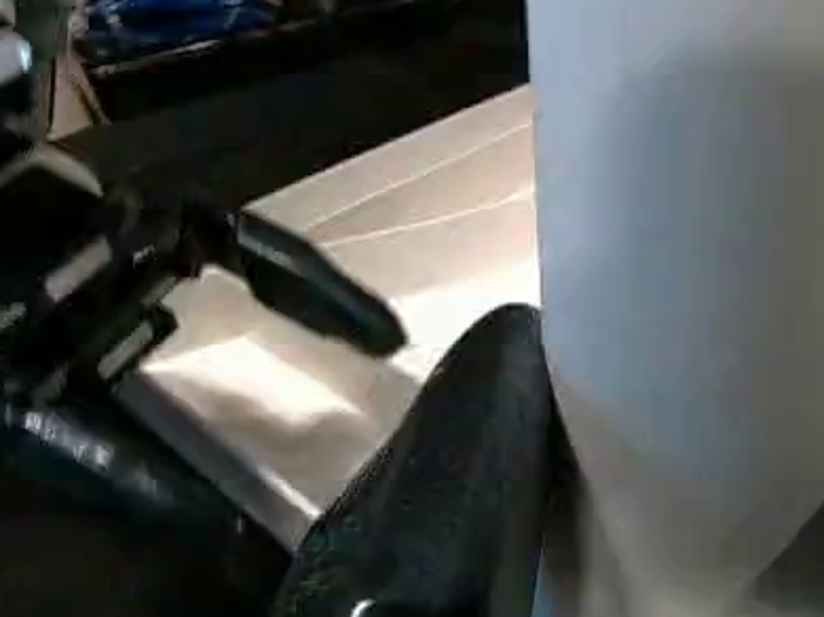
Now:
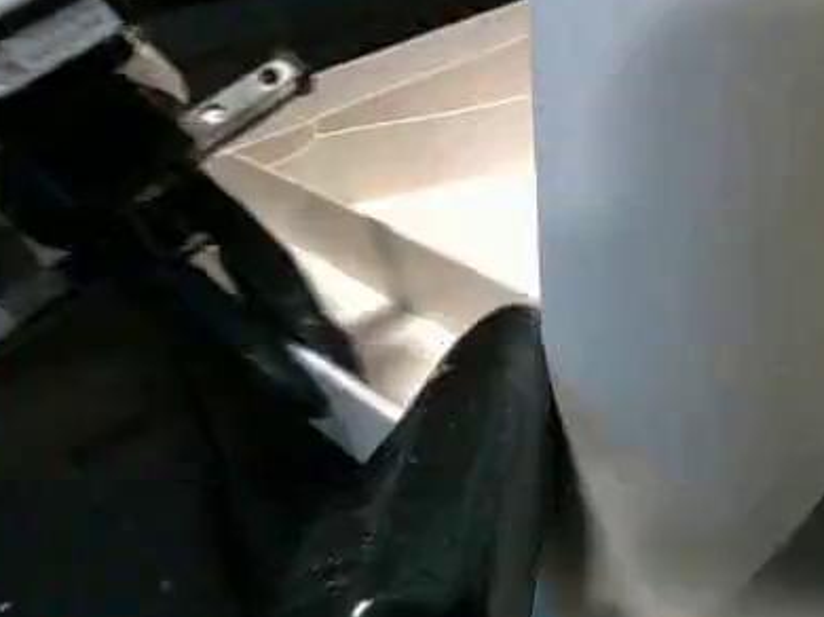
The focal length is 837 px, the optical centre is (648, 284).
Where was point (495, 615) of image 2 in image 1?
on the gripper
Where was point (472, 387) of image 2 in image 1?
on the gripper
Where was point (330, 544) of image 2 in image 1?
on the gripper
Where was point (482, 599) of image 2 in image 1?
on the gripper
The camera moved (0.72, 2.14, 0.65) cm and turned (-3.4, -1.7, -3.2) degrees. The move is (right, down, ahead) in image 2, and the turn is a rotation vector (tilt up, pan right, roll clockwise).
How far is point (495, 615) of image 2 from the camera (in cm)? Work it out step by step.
Match in image 1: it moves with the camera, so can't triangulate
Depth by eye ≈ 5.2 cm
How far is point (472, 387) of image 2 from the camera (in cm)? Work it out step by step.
Match in image 1: it moves with the camera, so can't triangulate
Depth by eye ≈ 6.5 cm
